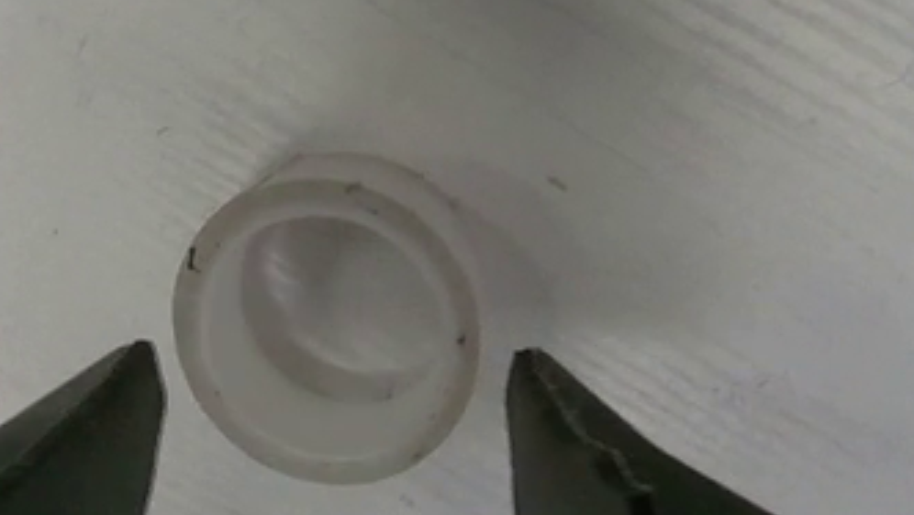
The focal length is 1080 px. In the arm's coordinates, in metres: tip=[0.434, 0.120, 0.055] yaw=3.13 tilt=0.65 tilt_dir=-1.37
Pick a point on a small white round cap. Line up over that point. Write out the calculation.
Small white round cap: pixel (328, 315)
Where the gripper would land: (374, 296)
Offset right in the picture: about -0.008 m
Offset up in the picture: about -0.004 m
Picture right, in the arm's axes = (cos(yaw), sin(yaw)) = (cos(3.13), sin(3.13)) = (-1.000, 0.012)
Picture up, in the arm's axes = (-sin(yaw), cos(yaw)) = (-0.012, -1.000)
Move = offset right * picture right + offset up * picture up = -0.008 * (-1.000, 0.012) + (-0.004) * (-0.012, -1.000) = (0.008, 0.004) m
Goal = tip + move = (0.434, 0.120) + (0.008, 0.004) = (0.442, 0.124) m
Length of the move = sqrt(0.008^2 + 0.004^2) = 0.009 m
Lined up before the move (within 0.02 m)? 0.009 < 0.02, so yes
